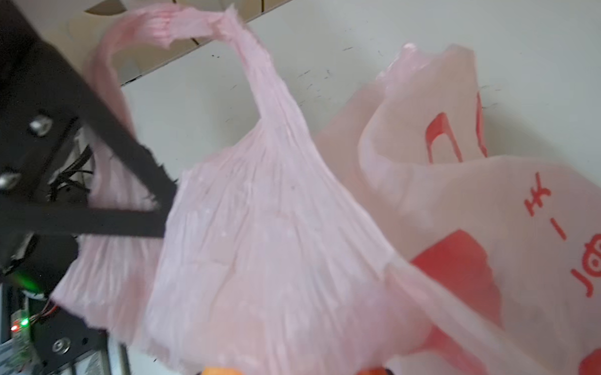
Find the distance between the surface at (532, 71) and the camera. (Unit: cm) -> 39.0 centimetres
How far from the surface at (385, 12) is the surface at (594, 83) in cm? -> 25.6 centimetres
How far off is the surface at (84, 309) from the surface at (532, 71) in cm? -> 46.6 centimetres
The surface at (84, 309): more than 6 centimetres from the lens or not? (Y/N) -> Y
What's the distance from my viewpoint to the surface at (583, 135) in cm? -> 34.1 centimetres
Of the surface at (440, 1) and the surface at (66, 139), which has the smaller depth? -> the surface at (66, 139)
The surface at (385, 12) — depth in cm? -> 47.9 centimetres
